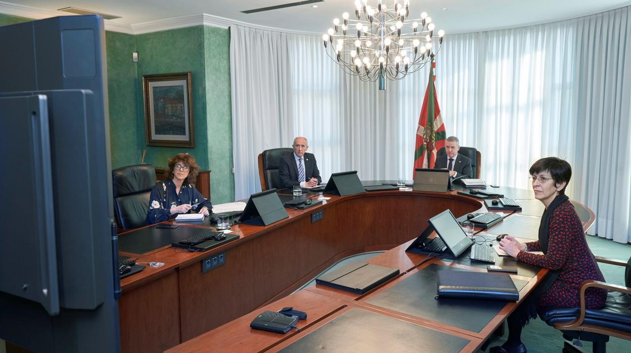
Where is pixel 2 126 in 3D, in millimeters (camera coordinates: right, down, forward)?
(-991, -159, 1479)

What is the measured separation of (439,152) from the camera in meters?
5.86

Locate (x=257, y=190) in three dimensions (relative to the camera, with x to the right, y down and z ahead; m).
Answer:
(-0.81, 0.20, 6.58)

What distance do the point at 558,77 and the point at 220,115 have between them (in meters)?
4.44

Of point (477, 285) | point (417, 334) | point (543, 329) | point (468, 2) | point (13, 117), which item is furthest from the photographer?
point (468, 2)

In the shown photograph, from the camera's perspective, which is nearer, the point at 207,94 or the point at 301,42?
the point at 207,94

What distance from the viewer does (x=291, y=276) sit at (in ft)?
12.8

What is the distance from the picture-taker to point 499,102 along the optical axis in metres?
6.66

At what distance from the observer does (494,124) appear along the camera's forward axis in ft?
22.1

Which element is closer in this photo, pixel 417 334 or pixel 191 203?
pixel 417 334

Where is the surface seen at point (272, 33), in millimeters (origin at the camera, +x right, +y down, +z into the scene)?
(-605, -2022, 6621)

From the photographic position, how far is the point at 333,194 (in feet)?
15.7

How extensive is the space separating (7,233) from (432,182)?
13.4 ft

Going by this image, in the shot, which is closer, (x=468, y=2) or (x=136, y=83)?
(x=468, y=2)

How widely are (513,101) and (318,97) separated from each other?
2.82 meters

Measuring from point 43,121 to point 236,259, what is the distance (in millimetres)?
1946

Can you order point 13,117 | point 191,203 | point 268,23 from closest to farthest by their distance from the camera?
point 13,117, point 191,203, point 268,23

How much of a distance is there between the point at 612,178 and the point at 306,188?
3685 mm

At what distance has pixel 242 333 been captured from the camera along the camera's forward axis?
72.1 inches

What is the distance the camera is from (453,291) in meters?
2.13

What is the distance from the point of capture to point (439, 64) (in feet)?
23.4

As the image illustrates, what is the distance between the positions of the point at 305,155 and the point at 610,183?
145 inches

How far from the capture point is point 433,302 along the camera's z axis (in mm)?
2109
